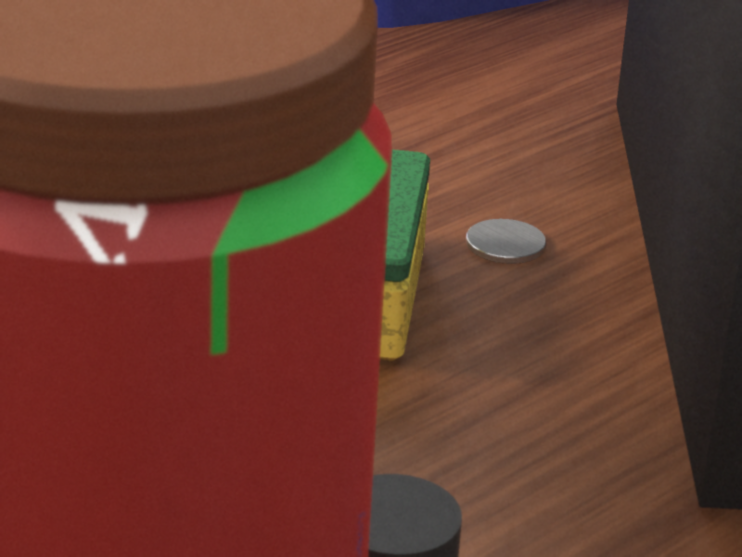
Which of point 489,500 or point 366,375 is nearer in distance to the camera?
point 366,375

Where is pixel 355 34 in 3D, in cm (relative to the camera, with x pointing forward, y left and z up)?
(24.3, 0.2, 3.0)

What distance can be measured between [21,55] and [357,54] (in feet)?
0.133

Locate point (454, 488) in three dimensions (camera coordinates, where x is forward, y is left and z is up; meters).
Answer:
(0.415, -0.018, -0.044)

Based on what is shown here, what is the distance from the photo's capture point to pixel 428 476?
1.373ft

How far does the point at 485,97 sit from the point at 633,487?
196 mm

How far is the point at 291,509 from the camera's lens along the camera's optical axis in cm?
26.0

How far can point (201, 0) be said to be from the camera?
249 mm

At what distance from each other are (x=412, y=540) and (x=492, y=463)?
7.5 cm

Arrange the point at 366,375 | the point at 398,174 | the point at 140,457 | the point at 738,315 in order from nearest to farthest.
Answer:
the point at 140,457 → the point at 366,375 → the point at 738,315 → the point at 398,174

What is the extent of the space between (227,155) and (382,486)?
146mm

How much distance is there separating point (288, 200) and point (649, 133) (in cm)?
28.8

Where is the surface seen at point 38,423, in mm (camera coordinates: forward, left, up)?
(243, 41, -18)

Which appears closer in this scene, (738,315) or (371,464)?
(371,464)

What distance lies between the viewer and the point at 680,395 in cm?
44.5

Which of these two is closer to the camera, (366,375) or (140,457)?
(140,457)

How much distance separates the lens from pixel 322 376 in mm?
253

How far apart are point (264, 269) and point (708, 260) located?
19.9 centimetres

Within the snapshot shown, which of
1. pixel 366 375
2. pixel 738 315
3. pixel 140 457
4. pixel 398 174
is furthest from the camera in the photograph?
pixel 398 174

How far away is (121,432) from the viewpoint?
0.242 m

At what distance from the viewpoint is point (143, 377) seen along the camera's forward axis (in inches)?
9.40

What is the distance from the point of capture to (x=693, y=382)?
42.9cm

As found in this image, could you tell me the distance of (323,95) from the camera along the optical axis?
0.237 m
